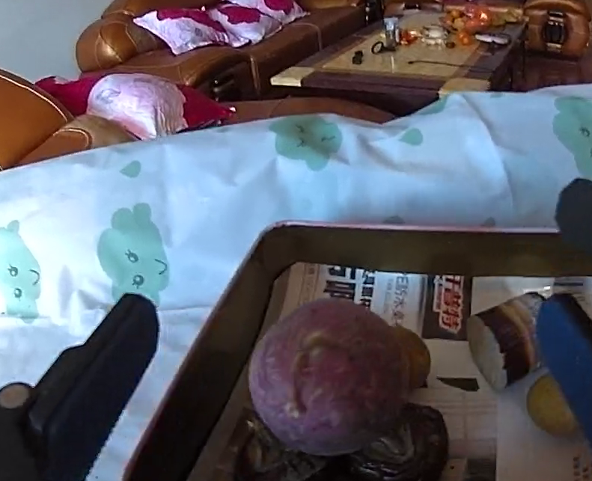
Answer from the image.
1. Which has the larger distance to the camera, the surface at x=53, y=408 or the surface at x=546, y=31?
the surface at x=546, y=31
2. Which has more distance from the camera: the surface at x=217, y=158 or the surface at x=238, y=284?
the surface at x=217, y=158
3. Which of the surface at x=451, y=4 or the surface at x=199, y=411 is the shorter distance from the camera?
the surface at x=199, y=411
4. So how far away from us is the surface at x=329, y=174 in this picture?
roughly 24.7 cm
